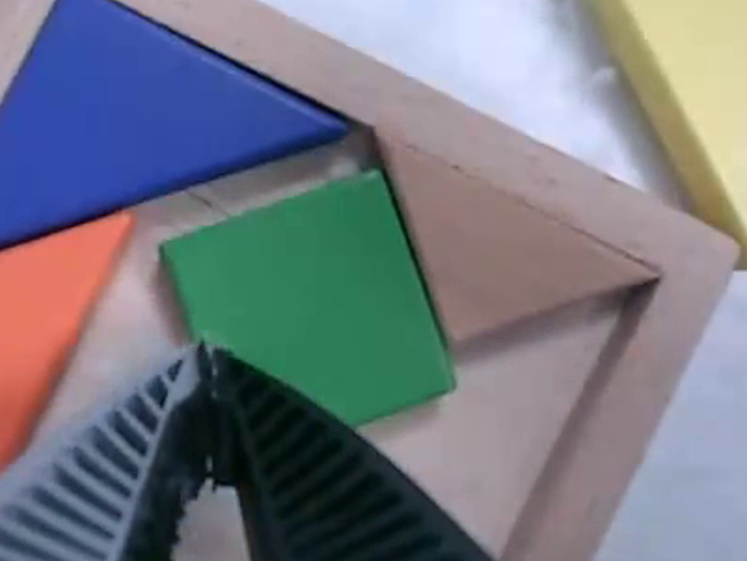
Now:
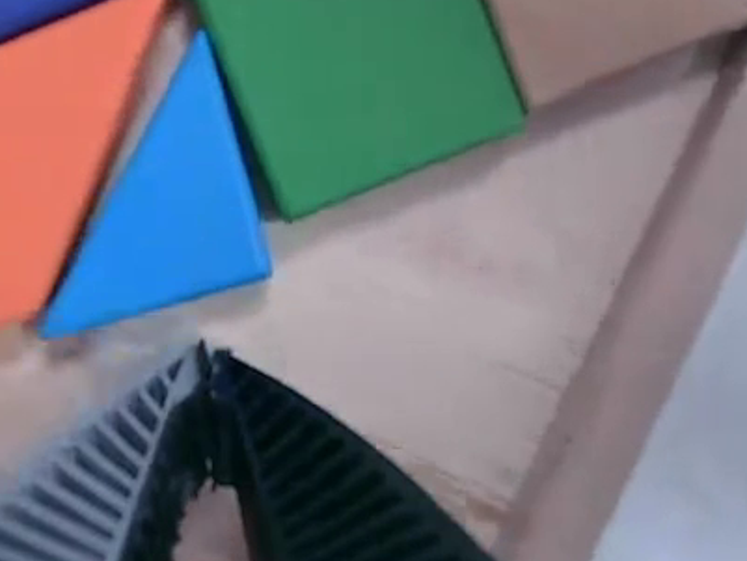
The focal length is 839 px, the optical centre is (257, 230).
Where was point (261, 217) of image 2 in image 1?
hidden
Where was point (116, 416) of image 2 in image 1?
on the gripper
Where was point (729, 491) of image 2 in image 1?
out of view
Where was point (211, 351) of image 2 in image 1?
on the gripper
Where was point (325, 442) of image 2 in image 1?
on the gripper
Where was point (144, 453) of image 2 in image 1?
on the gripper
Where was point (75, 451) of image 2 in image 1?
on the gripper
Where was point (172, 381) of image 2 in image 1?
on the gripper
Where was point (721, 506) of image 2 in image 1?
out of view
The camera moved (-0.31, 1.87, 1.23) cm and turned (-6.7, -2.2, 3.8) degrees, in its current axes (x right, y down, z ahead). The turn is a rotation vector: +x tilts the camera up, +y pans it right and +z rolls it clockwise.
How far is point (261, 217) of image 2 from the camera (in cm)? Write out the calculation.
Match in image 1: hidden, so can't triangulate
Depth by eye ≈ 13.3 cm
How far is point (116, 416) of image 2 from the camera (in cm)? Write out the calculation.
Match in image 1: it moves with the camera, so can't triangulate
Depth by eye ≈ 11.0 cm
